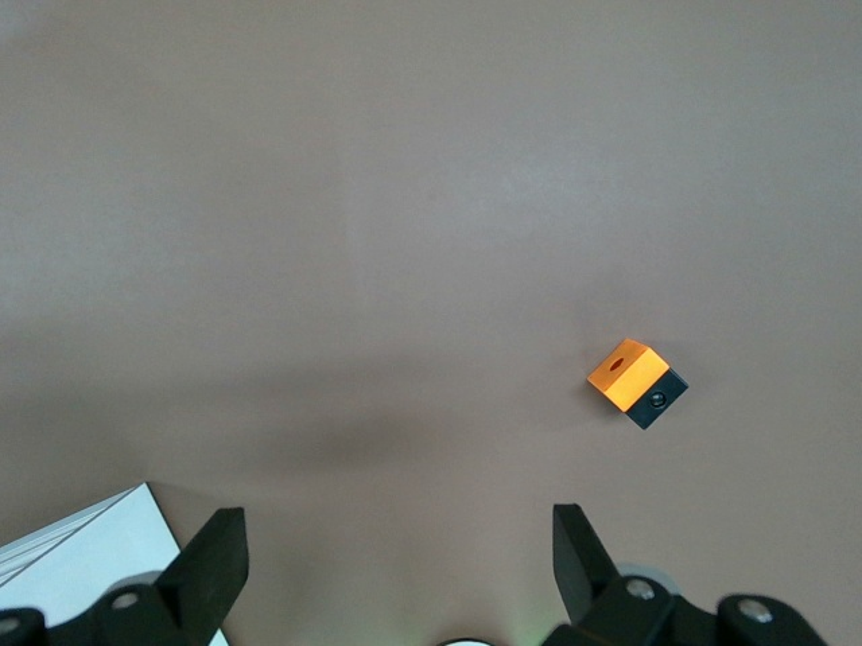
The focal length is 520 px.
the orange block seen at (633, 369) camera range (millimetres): 572
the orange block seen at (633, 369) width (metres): 0.07
